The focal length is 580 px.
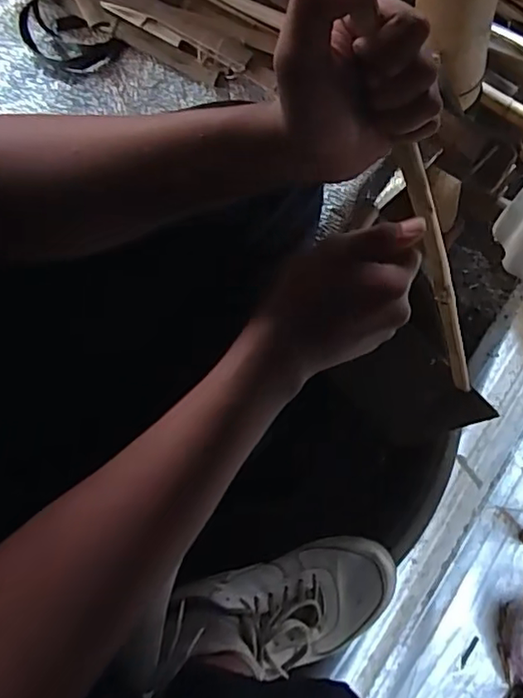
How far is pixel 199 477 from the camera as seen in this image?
1.225 ft

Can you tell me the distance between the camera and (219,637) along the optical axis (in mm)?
566

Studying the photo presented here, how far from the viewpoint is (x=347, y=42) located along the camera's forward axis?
0.274 metres

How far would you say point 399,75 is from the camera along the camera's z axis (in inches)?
10.59

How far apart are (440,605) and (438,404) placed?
499 millimetres

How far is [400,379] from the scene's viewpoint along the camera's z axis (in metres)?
0.694

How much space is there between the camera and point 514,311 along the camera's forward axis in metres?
0.954

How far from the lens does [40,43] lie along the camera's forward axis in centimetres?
67.3

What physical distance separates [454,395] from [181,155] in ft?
1.467

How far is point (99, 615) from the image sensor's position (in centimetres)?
34.9

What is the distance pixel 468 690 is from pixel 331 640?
0.528m

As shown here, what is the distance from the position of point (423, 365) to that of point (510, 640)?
614mm

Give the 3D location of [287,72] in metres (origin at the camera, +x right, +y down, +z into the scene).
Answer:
(0.014, -0.139, 0.273)

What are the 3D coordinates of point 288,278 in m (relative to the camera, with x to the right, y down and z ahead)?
(0.022, -0.050, 0.385)

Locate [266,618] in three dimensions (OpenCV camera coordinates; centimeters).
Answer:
(1.7, 24.6, 61.6)

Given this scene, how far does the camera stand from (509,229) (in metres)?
0.857
